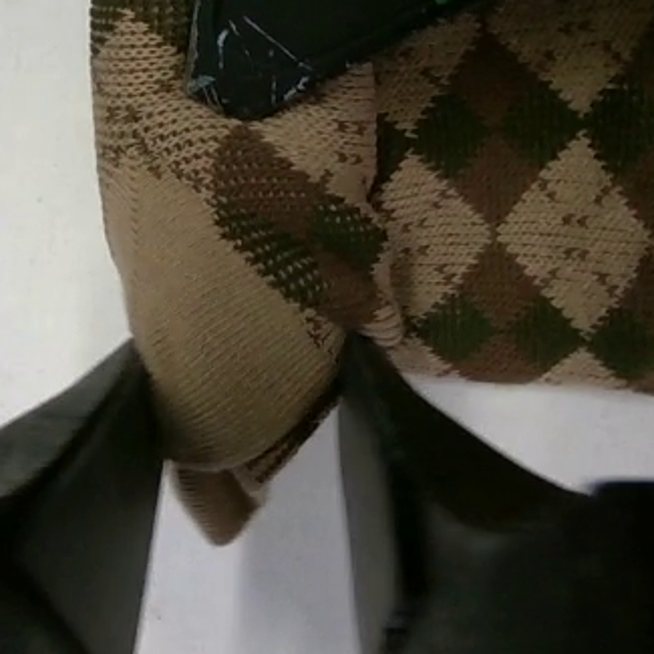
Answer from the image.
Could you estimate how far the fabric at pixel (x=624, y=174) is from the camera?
I'd estimate 5.2 in.
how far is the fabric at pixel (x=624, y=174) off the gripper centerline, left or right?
2.5 in to the right, approximately.
